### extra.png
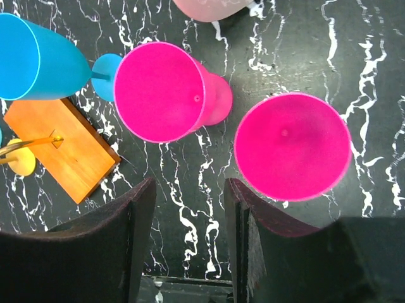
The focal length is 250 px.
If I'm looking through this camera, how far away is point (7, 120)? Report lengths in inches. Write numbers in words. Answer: Eighteen inches
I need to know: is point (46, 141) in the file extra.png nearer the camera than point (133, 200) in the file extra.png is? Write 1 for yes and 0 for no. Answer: 0
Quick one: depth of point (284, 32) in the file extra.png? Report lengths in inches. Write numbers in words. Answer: Twelve inches
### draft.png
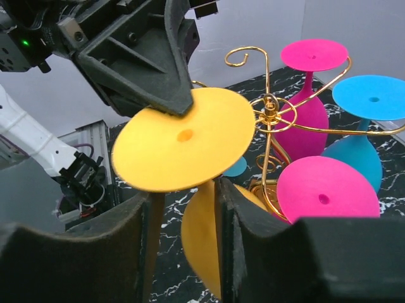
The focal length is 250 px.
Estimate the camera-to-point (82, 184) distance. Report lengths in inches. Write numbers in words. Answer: Twenty-one inches
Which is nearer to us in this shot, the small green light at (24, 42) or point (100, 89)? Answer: Point (100, 89)
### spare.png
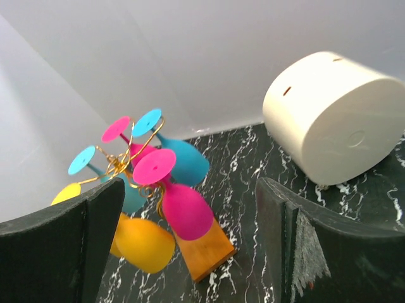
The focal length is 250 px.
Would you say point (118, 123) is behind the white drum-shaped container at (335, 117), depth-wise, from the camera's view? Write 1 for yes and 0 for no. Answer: 1
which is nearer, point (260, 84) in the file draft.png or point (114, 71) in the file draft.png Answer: Point (114, 71) in the file draft.png
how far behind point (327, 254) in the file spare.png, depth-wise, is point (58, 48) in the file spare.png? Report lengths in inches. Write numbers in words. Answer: Thirty-two inches
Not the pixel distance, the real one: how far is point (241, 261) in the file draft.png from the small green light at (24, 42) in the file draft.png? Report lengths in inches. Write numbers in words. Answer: Eleven inches
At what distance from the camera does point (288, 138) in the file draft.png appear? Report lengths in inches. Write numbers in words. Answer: Fourteen inches
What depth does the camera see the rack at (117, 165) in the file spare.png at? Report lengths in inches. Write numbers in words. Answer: Nineteen inches
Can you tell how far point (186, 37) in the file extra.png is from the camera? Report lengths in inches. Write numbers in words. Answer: Fourteen inches
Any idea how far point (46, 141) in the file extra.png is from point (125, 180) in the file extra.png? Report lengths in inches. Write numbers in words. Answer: Six inches
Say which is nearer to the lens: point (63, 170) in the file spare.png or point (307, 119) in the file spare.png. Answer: Point (307, 119) in the file spare.png
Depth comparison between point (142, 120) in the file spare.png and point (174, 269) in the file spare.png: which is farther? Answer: Point (174, 269) in the file spare.png
